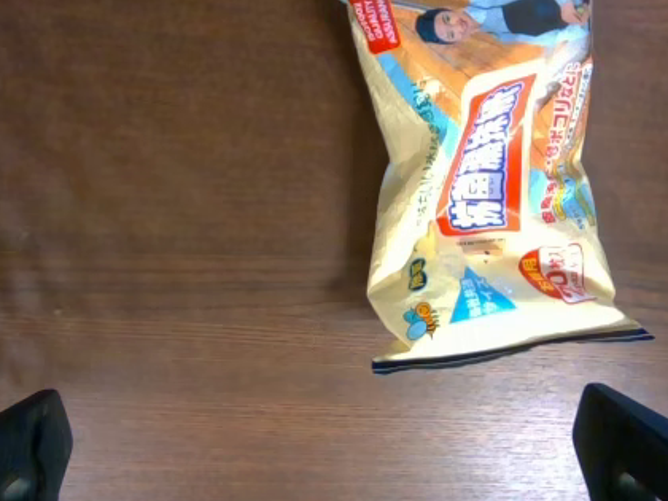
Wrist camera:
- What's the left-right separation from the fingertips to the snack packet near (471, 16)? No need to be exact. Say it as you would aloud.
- six centimetres to the right
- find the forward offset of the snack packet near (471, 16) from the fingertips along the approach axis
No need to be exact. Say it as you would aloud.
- seventeen centimetres
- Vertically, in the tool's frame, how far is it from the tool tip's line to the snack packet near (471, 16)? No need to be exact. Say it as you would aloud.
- six centimetres up
